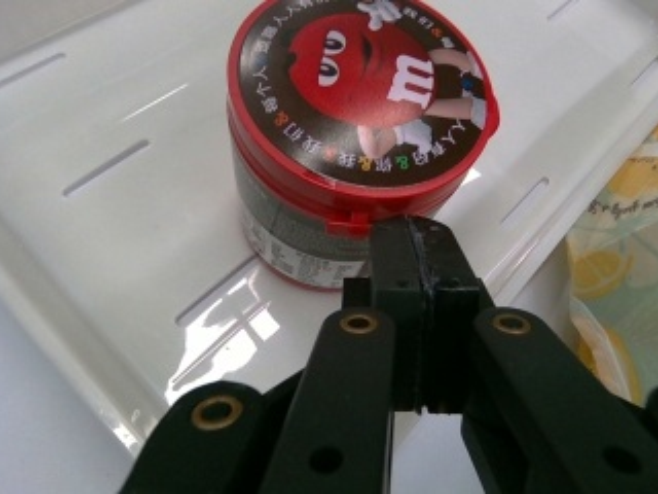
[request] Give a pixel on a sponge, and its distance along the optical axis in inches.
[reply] not in frame
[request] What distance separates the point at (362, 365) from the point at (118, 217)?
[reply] 5 inches
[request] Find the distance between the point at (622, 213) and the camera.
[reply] 6 inches
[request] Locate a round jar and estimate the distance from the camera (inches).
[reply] (358, 134), 4 inches
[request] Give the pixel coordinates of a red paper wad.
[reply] red paper wad not visible
